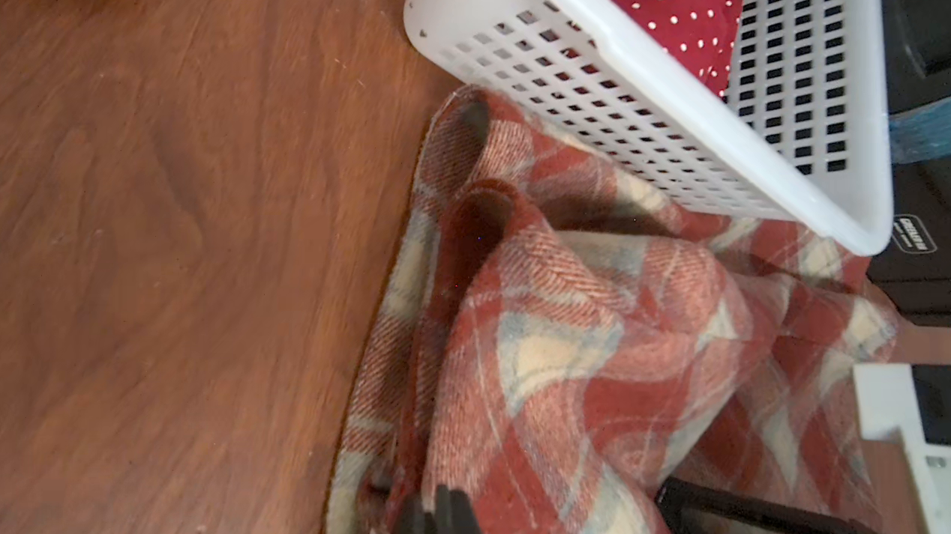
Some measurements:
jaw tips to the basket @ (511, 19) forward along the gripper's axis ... 122 millimetres
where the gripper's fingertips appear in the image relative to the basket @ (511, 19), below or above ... below
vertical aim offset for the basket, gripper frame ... up: 68 millimetres
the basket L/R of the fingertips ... right
